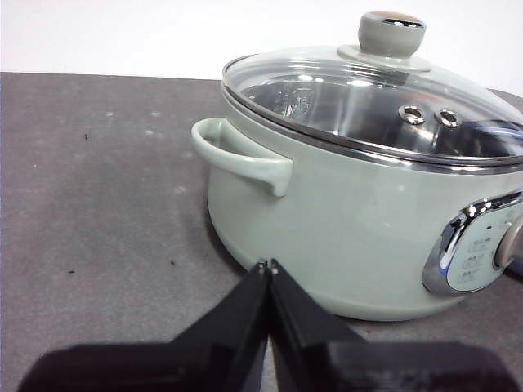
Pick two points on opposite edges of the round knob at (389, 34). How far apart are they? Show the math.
Real size ≈ 4.3 cm
Endpoints: (359, 29), (422, 40)
Size in pixels = sqrt((422 - 359)^2 + (40 - 29)^2) = 64 px
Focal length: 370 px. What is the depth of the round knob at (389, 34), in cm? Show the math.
Depth = focal length * real size / size in pixels = 370 * 4.3 / 64 = 24.9 cm
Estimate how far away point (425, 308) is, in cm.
25.8
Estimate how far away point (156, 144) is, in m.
0.47
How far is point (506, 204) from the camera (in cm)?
22.1
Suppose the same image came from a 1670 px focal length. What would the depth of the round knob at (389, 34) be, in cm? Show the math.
Depth = focal length * real size / size in pixels = 1670 * 4.3 / 64 = 112.2 cm
